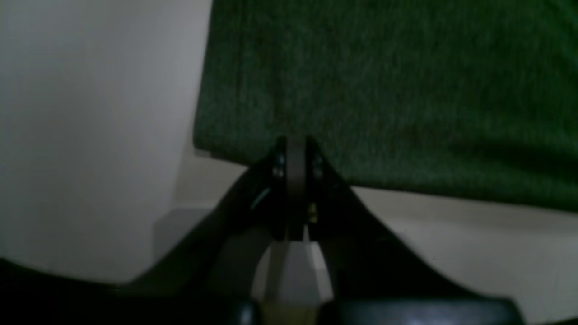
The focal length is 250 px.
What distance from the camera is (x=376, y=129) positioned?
0.415 ft

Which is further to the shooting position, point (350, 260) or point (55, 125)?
point (55, 125)

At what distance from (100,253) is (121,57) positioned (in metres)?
0.10

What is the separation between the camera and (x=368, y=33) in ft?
0.42

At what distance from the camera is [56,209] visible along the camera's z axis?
0.13 m

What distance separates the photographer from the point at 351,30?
12.8 cm

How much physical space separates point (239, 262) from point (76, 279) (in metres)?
0.12

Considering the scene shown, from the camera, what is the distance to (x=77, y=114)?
0.407 ft

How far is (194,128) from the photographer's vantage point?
11.9 cm

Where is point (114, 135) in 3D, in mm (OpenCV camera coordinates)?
(-90, -15, 122)

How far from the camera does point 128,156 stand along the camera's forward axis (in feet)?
0.40

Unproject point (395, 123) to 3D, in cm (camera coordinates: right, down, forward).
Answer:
(5.2, -2.1, 12.6)

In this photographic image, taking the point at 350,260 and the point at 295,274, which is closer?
the point at 350,260

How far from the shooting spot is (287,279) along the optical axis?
0.12 m

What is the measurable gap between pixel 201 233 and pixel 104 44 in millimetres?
120

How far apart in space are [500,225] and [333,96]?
0.10 m

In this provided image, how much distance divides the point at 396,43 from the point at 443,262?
0.369 feet

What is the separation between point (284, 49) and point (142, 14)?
7.1cm

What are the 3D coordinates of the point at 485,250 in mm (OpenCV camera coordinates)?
(90, 40, 114)

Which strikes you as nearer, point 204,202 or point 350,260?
point 350,260

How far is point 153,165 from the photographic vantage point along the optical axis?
121 millimetres
